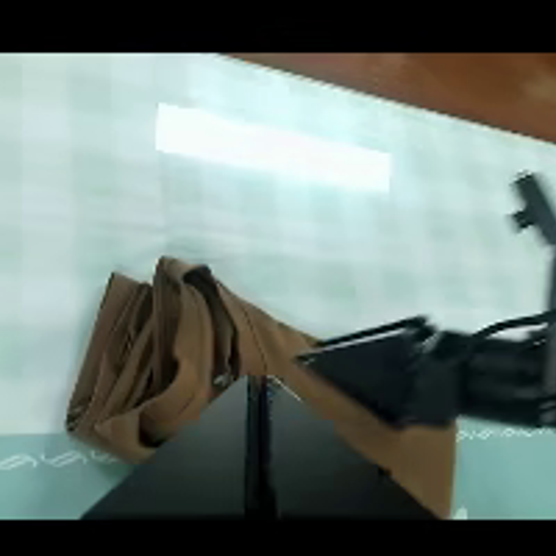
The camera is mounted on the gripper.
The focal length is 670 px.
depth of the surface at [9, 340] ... 18.1 inches.
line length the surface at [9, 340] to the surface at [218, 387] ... 6.0 inches.
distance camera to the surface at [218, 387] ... 19.8 inches.
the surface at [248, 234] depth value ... 23.6 inches.
